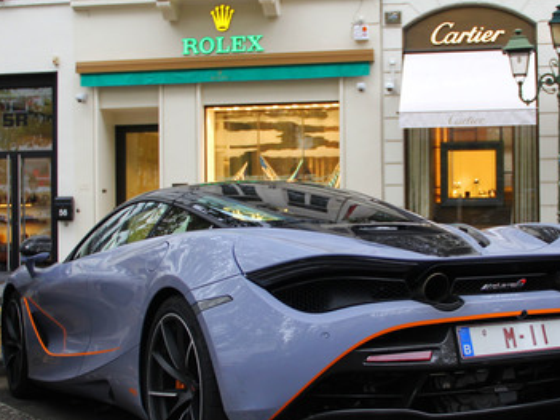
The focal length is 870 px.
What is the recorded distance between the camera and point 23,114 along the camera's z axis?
16603 mm

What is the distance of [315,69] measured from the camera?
584 inches

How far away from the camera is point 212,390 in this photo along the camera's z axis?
10.1ft

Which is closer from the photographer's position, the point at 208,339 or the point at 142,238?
the point at 208,339

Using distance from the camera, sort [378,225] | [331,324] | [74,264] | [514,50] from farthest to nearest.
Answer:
[514,50] > [74,264] > [378,225] > [331,324]

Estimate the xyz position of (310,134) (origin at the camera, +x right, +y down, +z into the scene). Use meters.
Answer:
(0.53, -1.31, 15.21)

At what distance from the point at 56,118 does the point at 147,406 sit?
13428 mm

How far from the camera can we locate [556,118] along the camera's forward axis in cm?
1381

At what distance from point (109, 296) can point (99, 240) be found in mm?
735

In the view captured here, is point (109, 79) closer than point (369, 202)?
No

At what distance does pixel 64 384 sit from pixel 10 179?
12864mm

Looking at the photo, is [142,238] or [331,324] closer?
[331,324]

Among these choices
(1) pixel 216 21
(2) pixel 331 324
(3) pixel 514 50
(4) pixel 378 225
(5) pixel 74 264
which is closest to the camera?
(2) pixel 331 324

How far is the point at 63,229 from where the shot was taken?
16162 mm

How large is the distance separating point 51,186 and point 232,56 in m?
4.24

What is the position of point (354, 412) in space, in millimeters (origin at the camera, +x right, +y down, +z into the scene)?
(251, 677, 2889)

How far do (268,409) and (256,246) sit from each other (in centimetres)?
58

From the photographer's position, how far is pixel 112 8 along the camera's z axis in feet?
52.0

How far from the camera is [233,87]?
15.4 metres

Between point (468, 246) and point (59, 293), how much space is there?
2352 millimetres

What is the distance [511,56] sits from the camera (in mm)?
11765

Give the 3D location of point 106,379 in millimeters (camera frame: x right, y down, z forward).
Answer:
(-792, 774, 4040)

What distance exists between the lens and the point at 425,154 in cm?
1435
